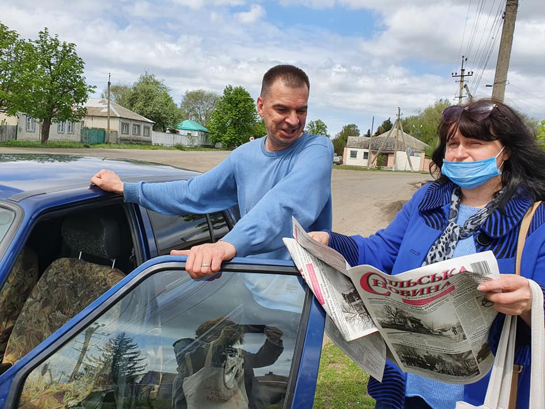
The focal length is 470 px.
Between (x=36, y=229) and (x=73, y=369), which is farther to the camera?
(x=36, y=229)

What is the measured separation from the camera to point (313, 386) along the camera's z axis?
4.63 ft

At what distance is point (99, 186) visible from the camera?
2.39 meters

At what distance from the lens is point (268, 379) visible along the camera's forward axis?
1.49 metres

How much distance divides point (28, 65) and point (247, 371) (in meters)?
30.7

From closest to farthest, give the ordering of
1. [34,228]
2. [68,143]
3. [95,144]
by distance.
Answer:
[34,228] → [68,143] → [95,144]

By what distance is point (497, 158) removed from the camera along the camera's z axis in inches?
70.5

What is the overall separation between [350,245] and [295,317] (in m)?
0.50

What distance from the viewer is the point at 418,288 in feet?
4.52

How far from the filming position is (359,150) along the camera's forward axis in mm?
70000

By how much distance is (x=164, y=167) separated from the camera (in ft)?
11.1

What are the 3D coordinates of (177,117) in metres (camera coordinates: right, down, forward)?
(-13.98, -12.73, 68.38)

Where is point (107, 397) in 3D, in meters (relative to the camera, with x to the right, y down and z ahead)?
(-0.56, 0.65, 1.57)

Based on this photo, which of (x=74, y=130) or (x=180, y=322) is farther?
(x=74, y=130)

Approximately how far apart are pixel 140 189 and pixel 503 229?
5.57 feet

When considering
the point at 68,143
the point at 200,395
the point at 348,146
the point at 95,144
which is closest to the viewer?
the point at 200,395

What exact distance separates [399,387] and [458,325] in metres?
0.46

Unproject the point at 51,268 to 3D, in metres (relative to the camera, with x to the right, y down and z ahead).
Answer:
(-1.19, 0.34, 2.50)

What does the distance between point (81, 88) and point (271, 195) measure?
111 ft

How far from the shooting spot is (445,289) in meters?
1.38

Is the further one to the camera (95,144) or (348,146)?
(348,146)

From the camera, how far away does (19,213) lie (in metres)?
2.02

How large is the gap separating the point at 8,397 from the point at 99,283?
0.91m
